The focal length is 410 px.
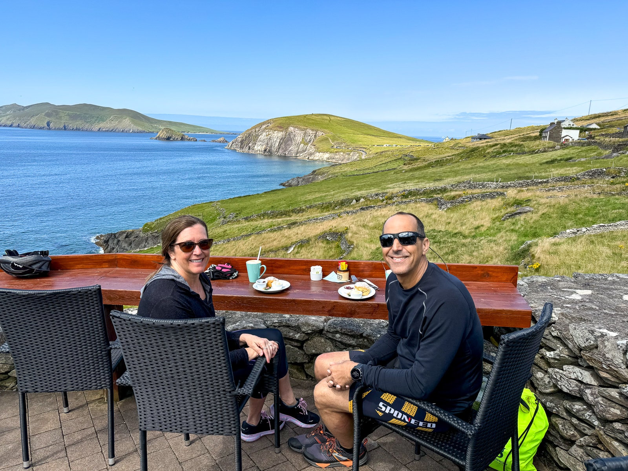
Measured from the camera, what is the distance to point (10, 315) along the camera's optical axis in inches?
107

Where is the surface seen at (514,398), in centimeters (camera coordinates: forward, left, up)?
(224, -110, -89)

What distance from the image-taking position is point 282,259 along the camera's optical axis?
4.44 meters

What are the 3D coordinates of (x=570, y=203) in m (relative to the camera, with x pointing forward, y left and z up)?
(20.12, -12.58, 1.57)

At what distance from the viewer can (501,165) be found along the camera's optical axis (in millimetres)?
40844

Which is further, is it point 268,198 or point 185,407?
point 268,198

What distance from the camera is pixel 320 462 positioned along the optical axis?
2.96 metres

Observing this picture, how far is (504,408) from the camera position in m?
2.18

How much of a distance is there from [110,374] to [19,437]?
1.14 meters

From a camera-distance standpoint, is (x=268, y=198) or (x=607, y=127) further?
(x=607, y=127)

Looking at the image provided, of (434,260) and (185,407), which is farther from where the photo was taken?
(434,260)

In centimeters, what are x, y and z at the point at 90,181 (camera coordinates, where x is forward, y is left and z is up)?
(7306, 3979, 962)

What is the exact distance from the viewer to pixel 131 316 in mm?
2186

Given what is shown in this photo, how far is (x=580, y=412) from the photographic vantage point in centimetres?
285

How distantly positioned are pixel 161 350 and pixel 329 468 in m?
1.56

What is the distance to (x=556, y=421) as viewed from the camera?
303 cm

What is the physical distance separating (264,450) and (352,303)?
4.33 feet

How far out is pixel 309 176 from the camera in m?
72.9

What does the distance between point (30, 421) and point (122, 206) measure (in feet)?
178

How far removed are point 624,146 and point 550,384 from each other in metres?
40.7

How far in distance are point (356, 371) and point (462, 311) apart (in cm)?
76

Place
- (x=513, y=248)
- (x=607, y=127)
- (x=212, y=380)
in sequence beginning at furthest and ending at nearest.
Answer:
(x=607, y=127) → (x=513, y=248) → (x=212, y=380)

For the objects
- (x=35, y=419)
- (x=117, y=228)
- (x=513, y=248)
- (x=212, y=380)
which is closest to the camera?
(x=212, y=380)
